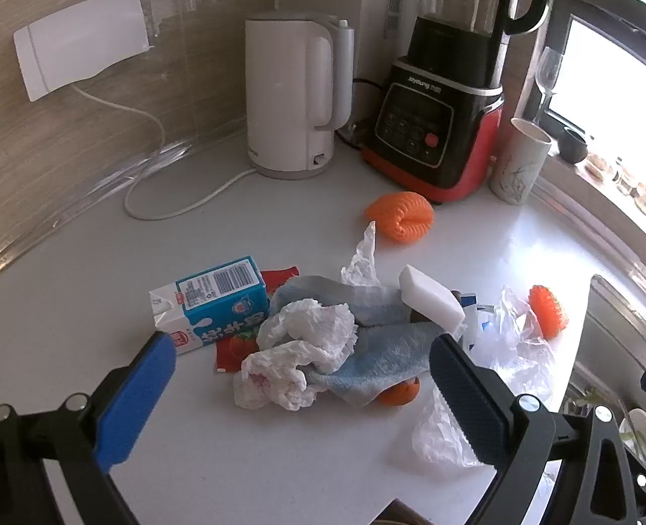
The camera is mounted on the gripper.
What's the depth of the cup located at (521, 159) in this frame?
a. 42.0 cm b. 12.2 cm c. 6.6 cm d. 22.6 cm
Answer: a
Please estimate how far the white sponge block located at (430, 300) lies from the cup located at (521, 159).
a. 373.1 cm b. 35.7 cm c. 78.0 cm d. 170.6 cm
Answer: b
Let me know whether the white kettle located at (293, 91) is farther from the camera than 90 cm.
a. No b. Yes
Answer: a
Give the depth of the surface at (334, 319) relative to the camera.
a. 7.5 cm b. 23.1 cm c. 10.9 cm d. 15.9 cm
Answer: b
depth check: the blue-grey cloth located at (378, 354) vs the surface at (259, 126), which is farther
a. the surface at (259, 126) b. the blue-grey cloth located at (378, 354)
Answer: a
Distance from the surface at (234, 330) to the red-black blender located at (445, 112)?
a. 161.0 cm b. 18.8 cm c. 78.7 cm d. 38.4 cm
Answer: d
